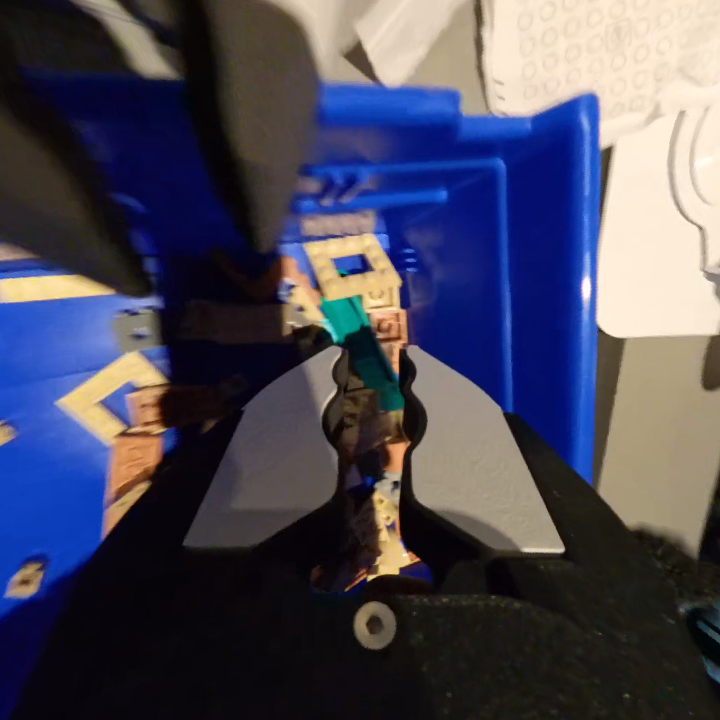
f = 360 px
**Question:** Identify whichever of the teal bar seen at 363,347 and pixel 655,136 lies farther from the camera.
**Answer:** pixel 655,136

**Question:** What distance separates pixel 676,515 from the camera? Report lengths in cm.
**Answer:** 29.1 centimeters

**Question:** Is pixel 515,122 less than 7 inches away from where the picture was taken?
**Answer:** yes

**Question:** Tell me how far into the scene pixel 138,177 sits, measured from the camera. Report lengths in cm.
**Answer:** 7.9 centimeters

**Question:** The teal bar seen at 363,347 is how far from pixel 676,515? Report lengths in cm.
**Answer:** 32.6 centimeters

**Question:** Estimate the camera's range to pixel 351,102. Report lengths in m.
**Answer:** 0.065 meters

